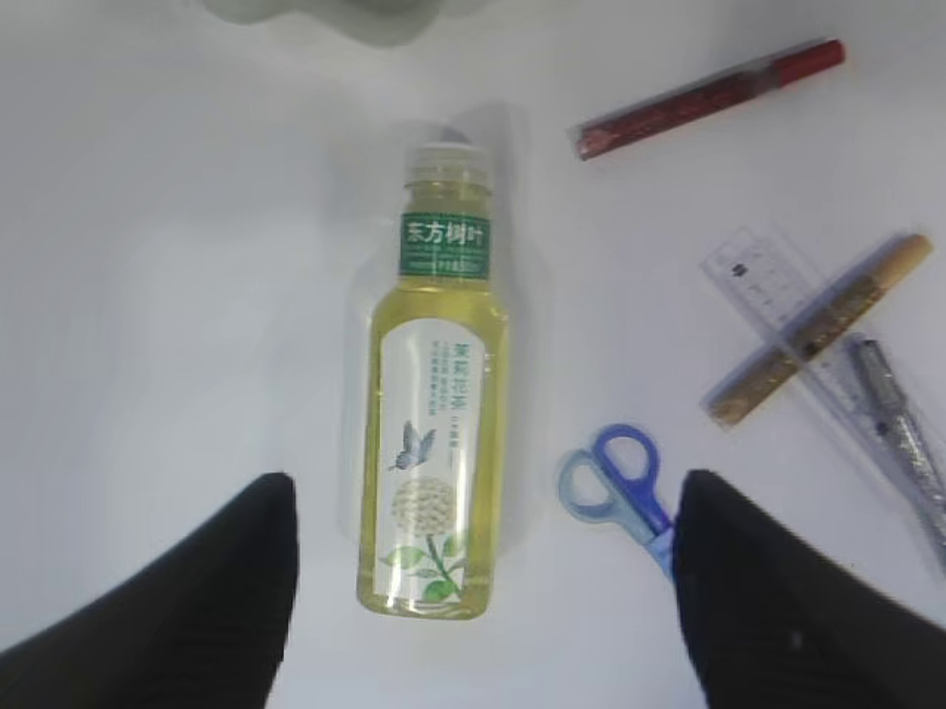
[request] What's the sideways correction so the jaws line up with the bottle at pixel column 433, row 387?
[reply] 2.0 centimeters to the left
[request] Is the bottle at pixel column 433, row 387 still farther away than 30 centimeters along the line the tool tip is pointing? Answer yes or no.
[reply] No
